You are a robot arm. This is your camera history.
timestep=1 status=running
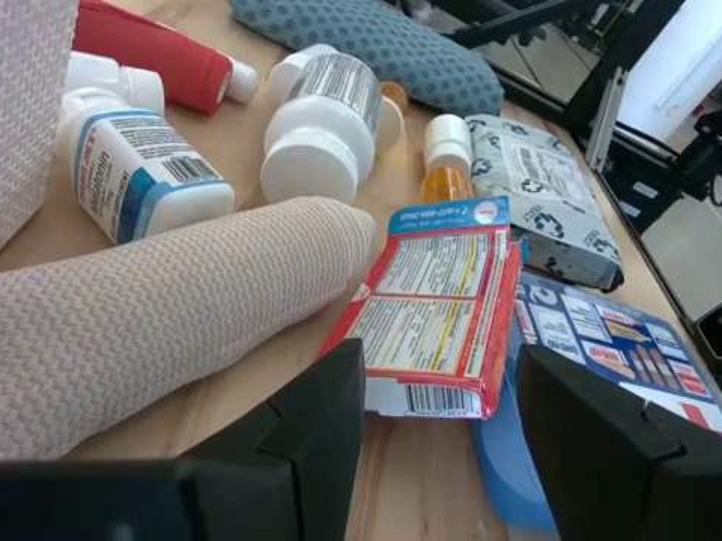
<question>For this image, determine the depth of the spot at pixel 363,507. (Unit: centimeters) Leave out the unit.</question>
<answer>19.2</answer>
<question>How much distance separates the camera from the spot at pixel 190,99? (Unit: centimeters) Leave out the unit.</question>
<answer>31.7</answer>
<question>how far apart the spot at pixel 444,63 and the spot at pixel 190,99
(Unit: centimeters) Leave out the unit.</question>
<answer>28.9</answer>
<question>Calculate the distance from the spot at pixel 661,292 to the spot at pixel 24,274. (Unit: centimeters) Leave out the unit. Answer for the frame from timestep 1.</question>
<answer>50.3</answer>
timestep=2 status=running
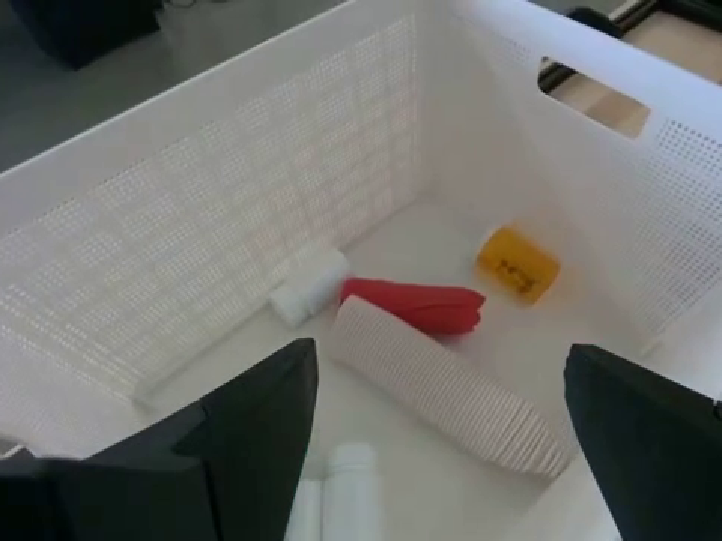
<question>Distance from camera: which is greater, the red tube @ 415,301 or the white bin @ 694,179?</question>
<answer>red tube</answer>
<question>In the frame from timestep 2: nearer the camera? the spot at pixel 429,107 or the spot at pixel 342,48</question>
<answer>spot at pixel 342,48</answer>
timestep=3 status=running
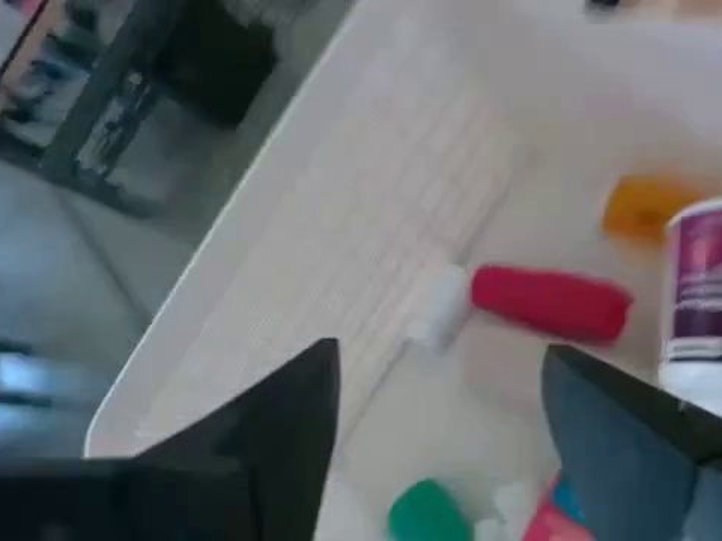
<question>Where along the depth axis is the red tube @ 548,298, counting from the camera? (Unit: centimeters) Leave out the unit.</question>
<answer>33.5</answer>
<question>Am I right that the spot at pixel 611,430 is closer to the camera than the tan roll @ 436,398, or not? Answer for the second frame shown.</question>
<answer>Yes.</answer>
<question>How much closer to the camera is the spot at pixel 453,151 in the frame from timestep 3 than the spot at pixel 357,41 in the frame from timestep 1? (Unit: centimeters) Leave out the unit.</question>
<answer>9.7</answer>
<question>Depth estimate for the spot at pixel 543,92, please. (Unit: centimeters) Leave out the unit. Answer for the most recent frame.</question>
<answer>31.9</answer>
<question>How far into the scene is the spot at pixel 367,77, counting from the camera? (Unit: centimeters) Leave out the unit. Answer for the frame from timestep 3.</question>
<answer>30.7</answer>
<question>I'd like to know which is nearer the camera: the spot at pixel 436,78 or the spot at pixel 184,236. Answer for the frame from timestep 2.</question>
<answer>spot at pixel 184,236</answer>
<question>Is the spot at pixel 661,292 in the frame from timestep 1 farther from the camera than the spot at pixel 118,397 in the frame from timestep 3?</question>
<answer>Yes.</answer>
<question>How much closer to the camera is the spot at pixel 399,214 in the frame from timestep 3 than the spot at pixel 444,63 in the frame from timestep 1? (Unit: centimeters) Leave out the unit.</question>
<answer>13.7</answer>
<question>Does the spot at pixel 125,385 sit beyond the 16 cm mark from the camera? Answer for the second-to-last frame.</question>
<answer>Yes.</answer>
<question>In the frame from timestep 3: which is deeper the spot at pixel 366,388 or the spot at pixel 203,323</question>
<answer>spot at pixel 366,388</answer>
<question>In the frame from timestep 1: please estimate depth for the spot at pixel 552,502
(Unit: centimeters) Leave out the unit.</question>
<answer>8.4</answer>
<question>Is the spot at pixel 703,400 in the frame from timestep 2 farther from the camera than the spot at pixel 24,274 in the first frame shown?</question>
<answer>No.</answer>
